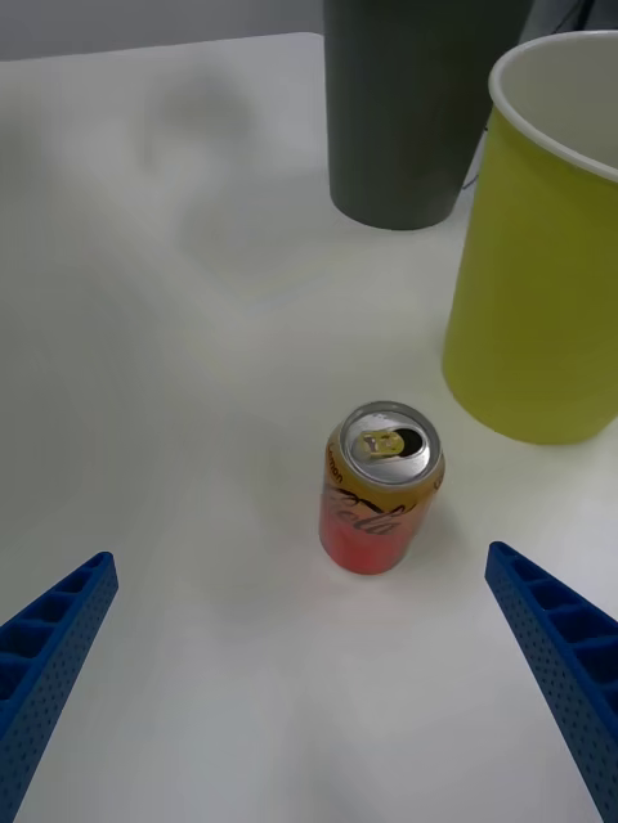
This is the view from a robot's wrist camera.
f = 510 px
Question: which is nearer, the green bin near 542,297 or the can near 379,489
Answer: The can, by the look of it.

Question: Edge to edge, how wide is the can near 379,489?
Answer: I'd estimate 0.062 metres.

